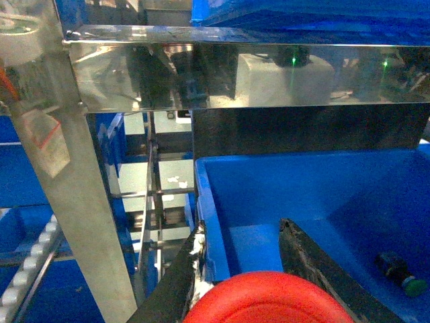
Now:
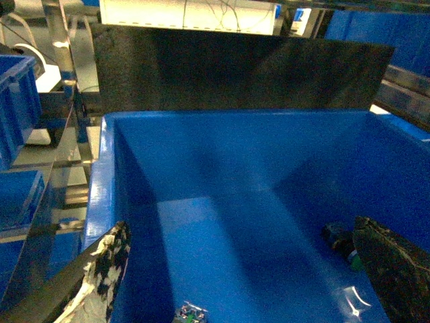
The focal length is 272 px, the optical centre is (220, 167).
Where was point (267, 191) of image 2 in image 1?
[323, 220]
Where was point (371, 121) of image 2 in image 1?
[418, 159]
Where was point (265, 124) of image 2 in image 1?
[320, 163]
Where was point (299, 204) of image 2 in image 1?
[353, 233]
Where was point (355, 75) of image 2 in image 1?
[400, 120]
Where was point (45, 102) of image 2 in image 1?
[130, 143]
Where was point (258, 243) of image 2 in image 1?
hidden
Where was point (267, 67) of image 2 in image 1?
[321, 119]
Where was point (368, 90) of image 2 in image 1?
[414, 132]
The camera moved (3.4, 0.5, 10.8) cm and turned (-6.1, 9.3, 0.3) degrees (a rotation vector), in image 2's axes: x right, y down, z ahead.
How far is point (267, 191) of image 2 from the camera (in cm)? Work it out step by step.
Same point in image 1: (323, 220)
Lens distortion: small
With the camera's turn undone = (323, 220) rotated by (6.1, -9.3, -0.3) degrees = (274, 188)
Shift in x = 274 - 267 = 7 px, too small to triangulate
Depth by eye ≈ 53.1 cm
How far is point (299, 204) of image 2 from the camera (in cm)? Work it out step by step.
Same point in image 1: (353, 233)
Lens distortion: small
With the camera's turn undone = (353, 233) rotated by (6.1, -9.3, -0.3) degrees = (300, 199)
Shift in y = 199 - 204 = -5 px, too small to triangulate
Depth by eye ≈ 51.3 cm
